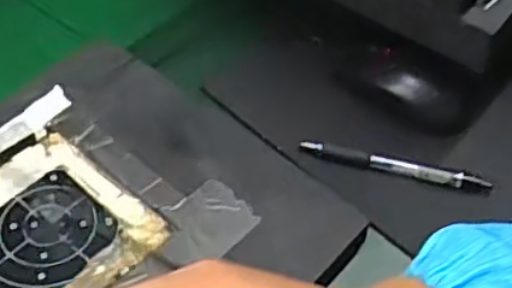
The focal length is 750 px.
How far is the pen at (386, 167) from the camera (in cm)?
55.3
